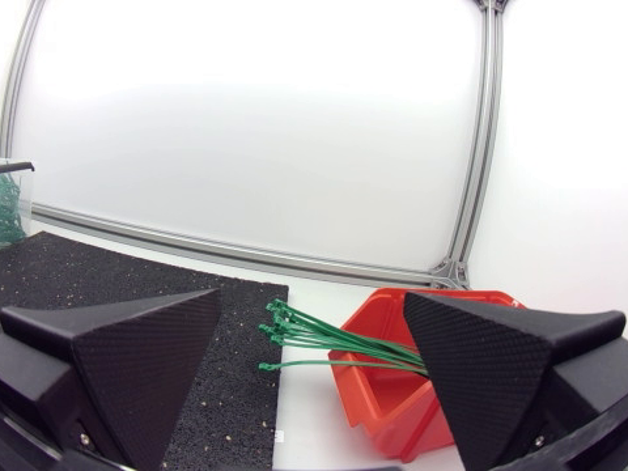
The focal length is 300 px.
Quick one: the spot at (555, 266) nearer the lens than the spot at (323, 45)? -> yes
What's the straight distance from the spot at (300, 140) over to the spot at (340, 374), in inches? -> ~18.4 inches
is the camera less than 40 inches away from the spot at (300, 140) -> yes
Which of the spot at (543, 175) and the spot at (364, 164) is at the greater distance from the camera? -> the spot at (364, 164)
If you measured from the camera, would the spot at (378, 229) or the spot at (340, 374) be closer? -> the spot at (340, 374)
Estimate the distance that separates the spot at (323, 45) and the spot at (364, 164). In inches, please. -> ~10.8 inches
